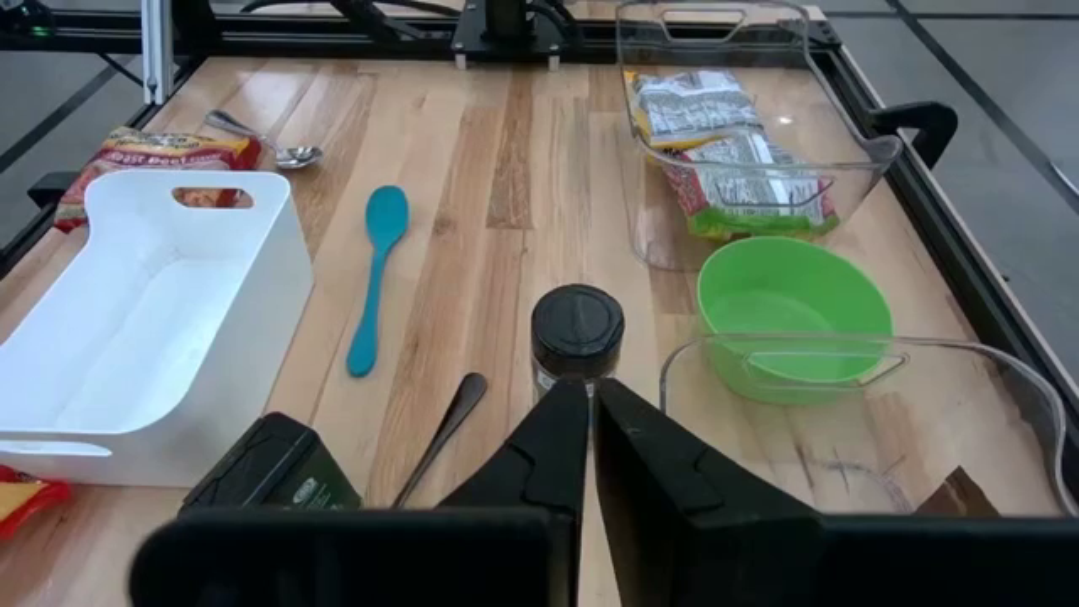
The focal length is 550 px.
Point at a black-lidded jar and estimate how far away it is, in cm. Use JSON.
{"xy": [579, 321], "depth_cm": 25.7}
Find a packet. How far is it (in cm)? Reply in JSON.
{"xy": [692, 103], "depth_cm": 51.1}
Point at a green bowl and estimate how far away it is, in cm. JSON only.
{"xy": [778, 285], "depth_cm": 39.6}
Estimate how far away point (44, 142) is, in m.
0.56
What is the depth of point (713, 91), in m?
0.52
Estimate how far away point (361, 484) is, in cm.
31.4
